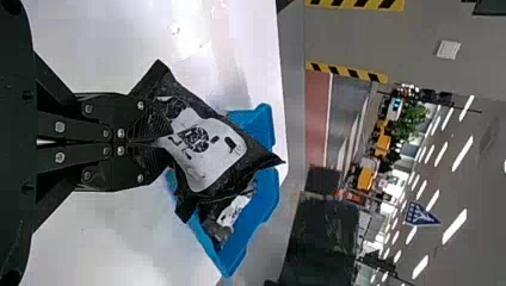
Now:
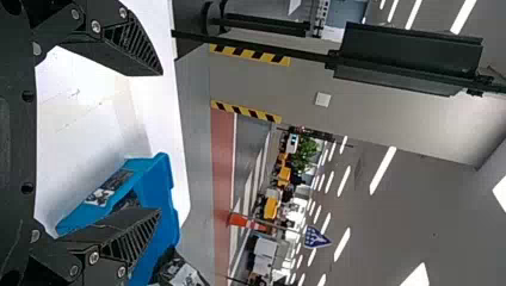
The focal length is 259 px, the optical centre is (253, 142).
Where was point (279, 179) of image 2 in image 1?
[377, 148]
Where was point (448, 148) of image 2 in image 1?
out of view
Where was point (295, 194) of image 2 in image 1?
[394, 166]
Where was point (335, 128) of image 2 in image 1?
[461, 86]
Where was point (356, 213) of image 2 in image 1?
[477, 193]
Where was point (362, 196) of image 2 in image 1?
[488, 172]
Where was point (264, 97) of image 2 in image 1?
[367, 52]
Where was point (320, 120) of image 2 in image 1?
[441, 77]
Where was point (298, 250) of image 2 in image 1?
[395, 226]
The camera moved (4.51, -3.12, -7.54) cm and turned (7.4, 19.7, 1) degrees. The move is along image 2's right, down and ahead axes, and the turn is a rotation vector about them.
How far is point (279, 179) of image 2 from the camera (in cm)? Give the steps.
In image 1: (377, 148)
Lens distortion: small
Corrected for the turn = (377, 148) rotated by (-7.4, -19.7, -1) degrees = (281, 179)
Parallax in x = 281 - 279 = 2 px, too small to triangulate
Depth: about 836.9 cm
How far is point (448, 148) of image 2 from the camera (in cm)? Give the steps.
In image 1: out of view, so can't triangulate
Depth: about 236.3 cm
